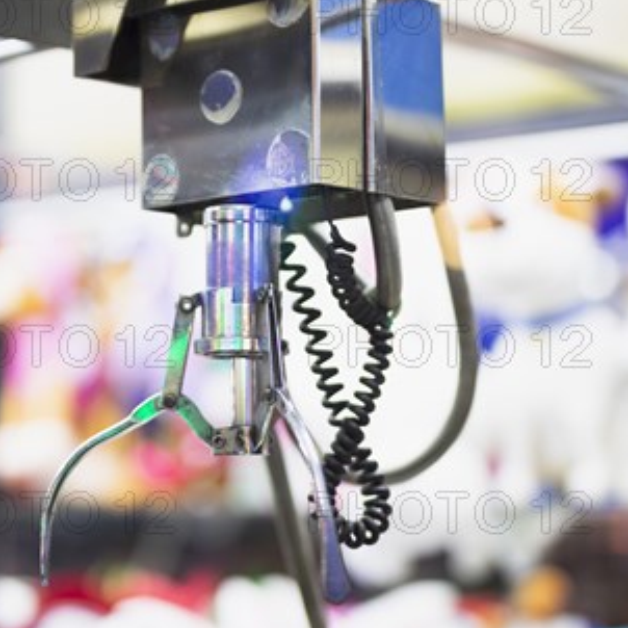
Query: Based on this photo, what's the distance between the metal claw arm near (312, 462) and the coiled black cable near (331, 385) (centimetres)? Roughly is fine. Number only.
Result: 13
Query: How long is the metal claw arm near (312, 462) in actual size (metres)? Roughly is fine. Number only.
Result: 0.17
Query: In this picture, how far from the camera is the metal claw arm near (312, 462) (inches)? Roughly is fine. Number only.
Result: 55
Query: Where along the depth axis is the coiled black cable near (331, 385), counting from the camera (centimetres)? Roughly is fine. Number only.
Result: 151
